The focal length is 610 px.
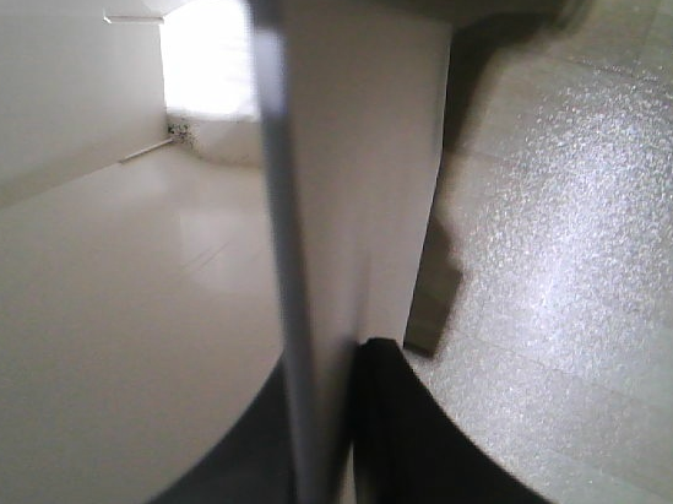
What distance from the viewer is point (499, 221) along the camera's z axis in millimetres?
719

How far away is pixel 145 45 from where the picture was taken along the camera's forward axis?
503mm

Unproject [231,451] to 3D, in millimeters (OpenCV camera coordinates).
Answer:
(-13, 25, 78)

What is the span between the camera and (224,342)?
0.303 meters

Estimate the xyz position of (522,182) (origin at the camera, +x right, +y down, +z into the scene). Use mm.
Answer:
(217, -81, 705)

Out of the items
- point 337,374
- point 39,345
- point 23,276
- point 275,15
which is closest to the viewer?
point 275,15

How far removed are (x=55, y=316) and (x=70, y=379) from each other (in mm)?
45

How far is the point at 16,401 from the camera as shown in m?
0.245

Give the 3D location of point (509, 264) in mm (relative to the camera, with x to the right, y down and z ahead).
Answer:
(205, 14, 722)

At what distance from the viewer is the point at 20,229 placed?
0.367m

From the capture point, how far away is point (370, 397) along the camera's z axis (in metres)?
0.095

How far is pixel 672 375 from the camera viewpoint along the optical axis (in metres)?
0.679

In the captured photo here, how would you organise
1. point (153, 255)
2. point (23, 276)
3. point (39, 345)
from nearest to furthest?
point (39, 345), point (23, 276), point (153, 255)

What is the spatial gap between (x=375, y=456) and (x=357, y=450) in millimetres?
19

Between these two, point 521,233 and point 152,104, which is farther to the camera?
point 521,233

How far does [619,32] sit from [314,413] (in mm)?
691

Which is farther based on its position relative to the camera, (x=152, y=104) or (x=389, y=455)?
(x=152, y=104)

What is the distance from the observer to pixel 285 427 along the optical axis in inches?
3.32

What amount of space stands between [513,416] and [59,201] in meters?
0.569

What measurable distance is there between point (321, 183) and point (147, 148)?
486 millimetres

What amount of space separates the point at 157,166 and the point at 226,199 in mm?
75

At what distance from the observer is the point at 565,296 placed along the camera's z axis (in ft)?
2.315

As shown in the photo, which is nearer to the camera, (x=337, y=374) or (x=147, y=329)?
(x=337, y=374)
